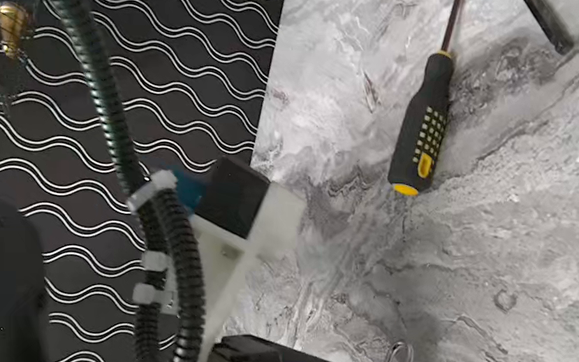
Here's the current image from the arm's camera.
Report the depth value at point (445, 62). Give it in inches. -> Looks like 12.8 inches.
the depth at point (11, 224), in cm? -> Maybe 14.9 centimetres.
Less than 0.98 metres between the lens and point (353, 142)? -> yes
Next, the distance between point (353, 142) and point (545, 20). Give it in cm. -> Estimated: 20.1 centimetres.
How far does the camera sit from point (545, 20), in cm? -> 25.8 centimetres, roughly.
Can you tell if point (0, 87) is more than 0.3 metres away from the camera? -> yes
